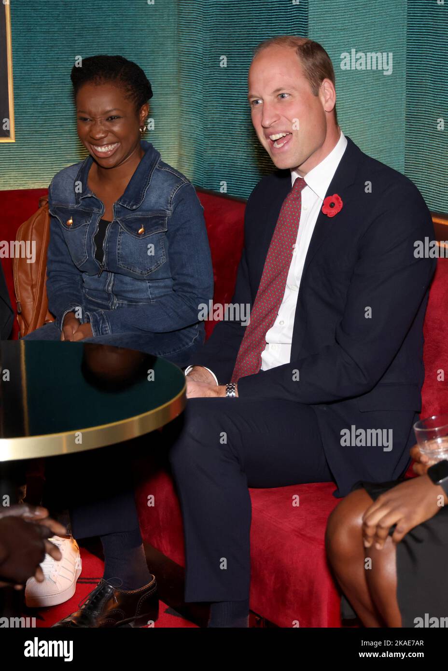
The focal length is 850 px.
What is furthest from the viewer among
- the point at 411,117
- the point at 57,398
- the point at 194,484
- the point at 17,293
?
the point at 17,293

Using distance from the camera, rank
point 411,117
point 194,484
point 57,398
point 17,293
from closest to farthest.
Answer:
1. point 57,398
2. point 194,484
3. point 411,117
4. point 17,293

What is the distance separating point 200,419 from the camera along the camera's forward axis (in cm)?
209

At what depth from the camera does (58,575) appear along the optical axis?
8.51 ft

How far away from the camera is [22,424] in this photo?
1529 millimetres

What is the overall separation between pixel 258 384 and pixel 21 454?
883 mm

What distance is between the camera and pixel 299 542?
2004 millimetres

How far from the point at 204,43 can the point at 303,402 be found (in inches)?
76.6

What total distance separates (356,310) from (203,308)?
2.72 ft

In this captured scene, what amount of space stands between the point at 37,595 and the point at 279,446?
1.02 metres

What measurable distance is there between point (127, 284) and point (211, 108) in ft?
3.52

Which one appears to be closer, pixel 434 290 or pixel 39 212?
pixel 434 290

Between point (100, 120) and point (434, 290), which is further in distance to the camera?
point (100, 120)

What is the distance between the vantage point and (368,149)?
283cm

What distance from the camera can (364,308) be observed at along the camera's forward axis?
2.07 metres

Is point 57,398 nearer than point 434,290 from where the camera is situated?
Yes

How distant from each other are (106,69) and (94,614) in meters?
1.76

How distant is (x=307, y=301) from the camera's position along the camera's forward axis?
2244mm

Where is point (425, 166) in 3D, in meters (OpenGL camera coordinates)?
(0.63, 0.53, -2.65)

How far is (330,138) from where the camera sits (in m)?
2.30

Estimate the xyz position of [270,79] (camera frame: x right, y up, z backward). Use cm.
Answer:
(12, 68, -226)

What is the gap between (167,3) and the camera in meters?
3.73

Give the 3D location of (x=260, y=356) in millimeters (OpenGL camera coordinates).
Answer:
(103, -59, -2395)
